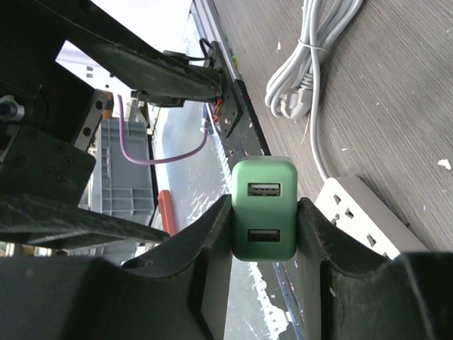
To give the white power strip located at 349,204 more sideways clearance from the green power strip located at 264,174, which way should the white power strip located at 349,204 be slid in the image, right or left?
Right.
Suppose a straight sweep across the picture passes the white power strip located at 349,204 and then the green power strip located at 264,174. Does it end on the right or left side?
Left.
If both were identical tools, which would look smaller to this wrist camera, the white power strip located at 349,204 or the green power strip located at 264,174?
The white power strip.
